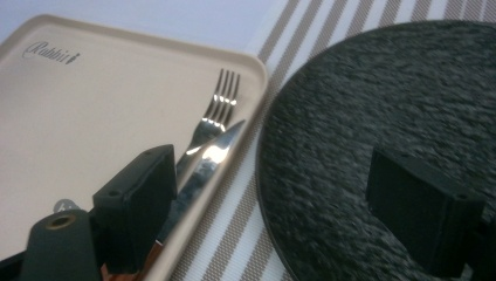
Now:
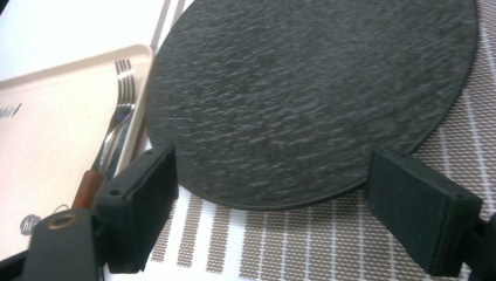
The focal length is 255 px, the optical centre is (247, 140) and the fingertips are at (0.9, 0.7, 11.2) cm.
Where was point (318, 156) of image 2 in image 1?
out of view
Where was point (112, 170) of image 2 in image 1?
[185, 196]
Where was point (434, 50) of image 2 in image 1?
out of view
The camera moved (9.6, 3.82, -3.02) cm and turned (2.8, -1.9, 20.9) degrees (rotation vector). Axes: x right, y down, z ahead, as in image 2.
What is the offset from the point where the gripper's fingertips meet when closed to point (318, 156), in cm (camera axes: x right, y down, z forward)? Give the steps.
In image 1: out of view, so can't triangulate
Estimated depth: about 13.0 cm
Right of the camera = (x - centre x) * depth / focal length = (318 - 247) * 13.0 / 255 = 3.6 cm
Down from the camera = (y - centre y) * depth / focal length = (156 - 140) * 13.0 / 255 = 0.8 cm
From the fingertips = (right, down, depth) - fingertips = (3.6, 0.8, 13.0) - (0.9, 0.7, 11.2) = (2.7, 0.1, 1.8) cm
Between the fingers? no
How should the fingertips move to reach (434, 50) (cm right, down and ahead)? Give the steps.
In image 1: out of view, so can't triangulate
Estimated depth: about 11.9 cm
Right of the camera = (x - centre x) * depth / focal length = (434 - 247) * 11.9 / 255 = 8.7 cm
Down from the camera = (y - centre y) * depth / focal length = (50 - 140) * 11.9 / 255 = -4.2 cm
From the fingertips = (right, down, depth) - fingertips = (8.7, -4.2, 11.9) - (0.9, 0.7, 11.2) = (7.8, -4.9, 0.7) cm
Between the fingers? no
